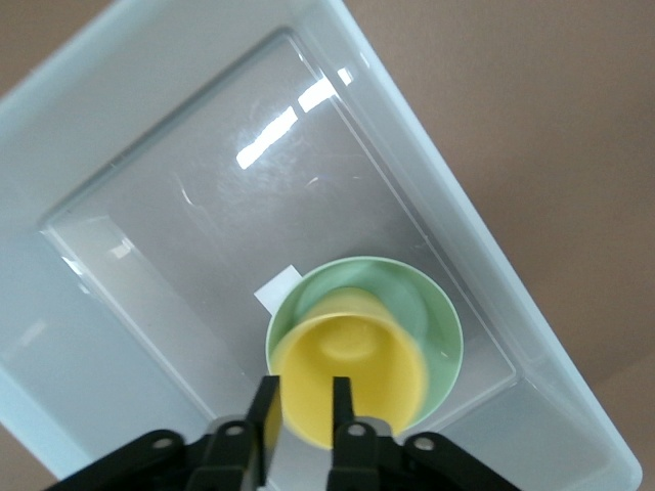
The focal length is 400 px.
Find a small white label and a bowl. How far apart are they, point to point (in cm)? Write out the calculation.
Small white label: at (273, 288), depth ≈ 27.9 cm
Bowl: at (436, 327), depth ≈ 26.1 cm
Offset in the image plane ≈ 11.2 cm
Depth offset = 27.9 - 26.1 = 1.8 cm
Distance = sqrt(offset in the image plane^2 + depth offset^2) = sqrt(11.2^2 + 1.8^2) = 11.3 cm
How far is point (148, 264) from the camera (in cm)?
27.5
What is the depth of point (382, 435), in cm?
13.1
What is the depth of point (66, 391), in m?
0.233
